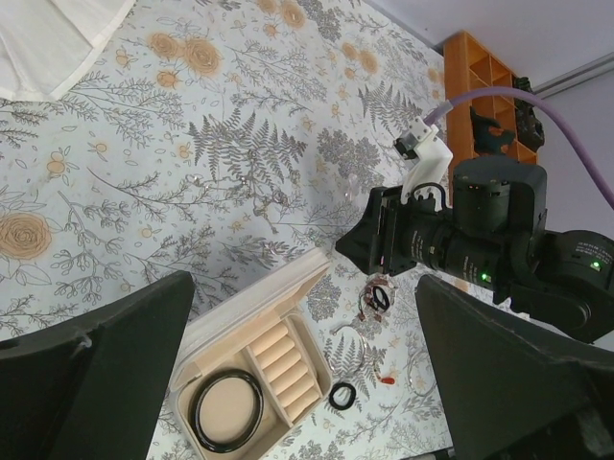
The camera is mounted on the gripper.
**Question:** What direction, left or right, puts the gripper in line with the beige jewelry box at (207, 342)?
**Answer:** left

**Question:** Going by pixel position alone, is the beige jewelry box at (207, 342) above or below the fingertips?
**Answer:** below

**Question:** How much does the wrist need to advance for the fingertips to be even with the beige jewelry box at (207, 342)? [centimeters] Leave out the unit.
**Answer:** 2.4

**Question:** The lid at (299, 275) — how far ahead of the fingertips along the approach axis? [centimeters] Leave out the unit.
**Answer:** 9.0

